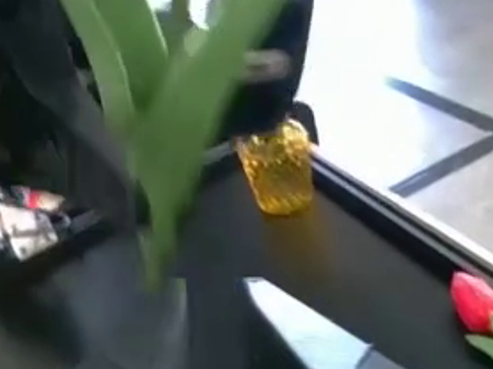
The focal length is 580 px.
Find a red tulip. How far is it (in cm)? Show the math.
Pixel: (477, 304)
Edges: (458, 318), (490, 285)
Size in pixels = √((490 − 458)² + (318 − 285)²) = 46 px
Real size ≈ 3.4 cm
Depth = focal length × real size ÷ size in pixels = 580 × 3.4 ÷ 46 = 42.9 cm
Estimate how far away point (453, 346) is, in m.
0.43
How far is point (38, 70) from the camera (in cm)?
17.2
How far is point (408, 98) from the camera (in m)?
2.22
